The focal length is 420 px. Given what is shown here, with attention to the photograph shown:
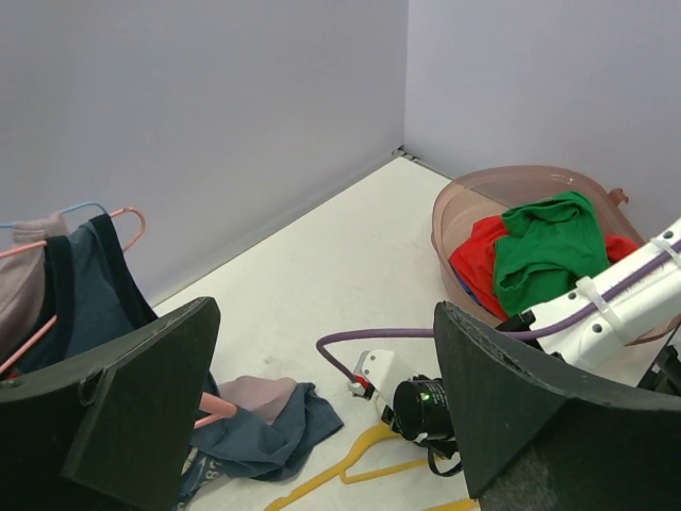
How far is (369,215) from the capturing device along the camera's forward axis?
3.154 ft

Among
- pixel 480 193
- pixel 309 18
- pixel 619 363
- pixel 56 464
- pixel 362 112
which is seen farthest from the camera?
pixel 362 112

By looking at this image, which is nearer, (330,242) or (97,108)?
(97,108)

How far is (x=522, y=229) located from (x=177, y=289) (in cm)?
66.4

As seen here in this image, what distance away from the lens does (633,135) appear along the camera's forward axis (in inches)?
28.26

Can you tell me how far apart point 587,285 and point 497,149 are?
0.62 m

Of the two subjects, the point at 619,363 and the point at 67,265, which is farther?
the point at 619,363

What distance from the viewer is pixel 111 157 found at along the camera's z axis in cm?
65.1

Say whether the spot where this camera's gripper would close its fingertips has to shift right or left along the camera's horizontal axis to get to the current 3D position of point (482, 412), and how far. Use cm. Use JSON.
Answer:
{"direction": "right", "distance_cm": 3.9}

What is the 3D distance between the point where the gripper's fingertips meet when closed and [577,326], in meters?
0.33

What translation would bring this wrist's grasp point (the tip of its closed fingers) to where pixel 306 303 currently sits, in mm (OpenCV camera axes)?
(-54, 65, 646)

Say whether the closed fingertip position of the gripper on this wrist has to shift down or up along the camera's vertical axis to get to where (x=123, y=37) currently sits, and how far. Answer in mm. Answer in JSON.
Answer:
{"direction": "up", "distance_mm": 328}

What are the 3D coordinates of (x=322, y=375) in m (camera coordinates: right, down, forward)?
(-0.025, 0.189, 0.691)

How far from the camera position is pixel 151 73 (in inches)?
24.67

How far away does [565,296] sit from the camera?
397 mm

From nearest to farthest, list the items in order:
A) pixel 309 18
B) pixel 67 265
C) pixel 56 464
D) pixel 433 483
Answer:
pixel 56 464
pixel 67 265
pixel 433 483
pixel 309 18

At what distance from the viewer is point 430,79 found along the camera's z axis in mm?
971

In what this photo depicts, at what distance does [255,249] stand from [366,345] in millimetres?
341

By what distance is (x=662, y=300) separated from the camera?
352 millimetres

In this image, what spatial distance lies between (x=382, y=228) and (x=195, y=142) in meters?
0.42

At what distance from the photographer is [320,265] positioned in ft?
2.83

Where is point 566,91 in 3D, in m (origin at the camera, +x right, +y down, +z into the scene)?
(0.420, -0.311, 0.761)

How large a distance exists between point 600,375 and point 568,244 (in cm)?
21.4

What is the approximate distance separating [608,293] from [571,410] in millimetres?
381

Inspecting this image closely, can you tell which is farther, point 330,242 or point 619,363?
point 330,242

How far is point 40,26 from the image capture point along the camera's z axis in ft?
1.68

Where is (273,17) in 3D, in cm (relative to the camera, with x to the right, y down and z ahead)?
(-11.0, -41.7, 71.2)
